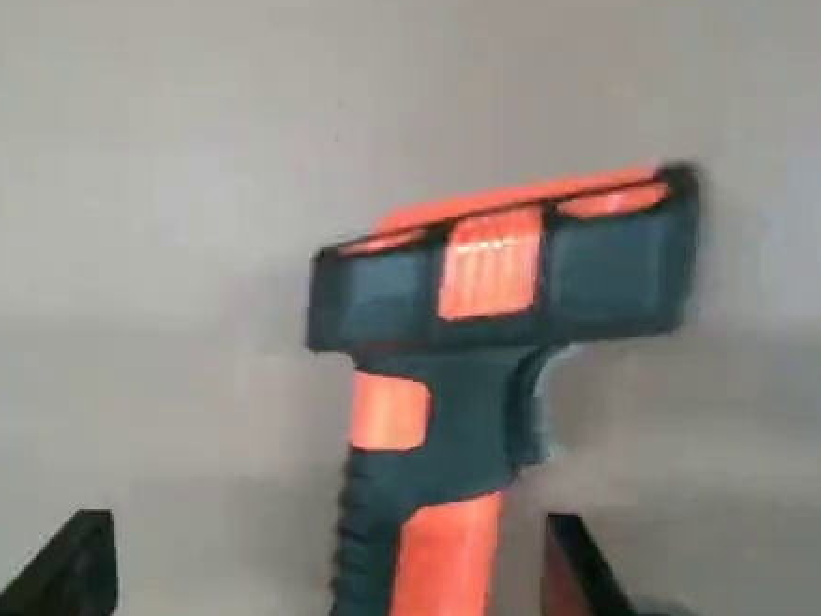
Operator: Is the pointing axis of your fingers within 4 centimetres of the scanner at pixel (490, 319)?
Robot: No
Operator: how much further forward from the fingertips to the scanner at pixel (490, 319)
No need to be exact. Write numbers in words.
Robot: Two centimetres
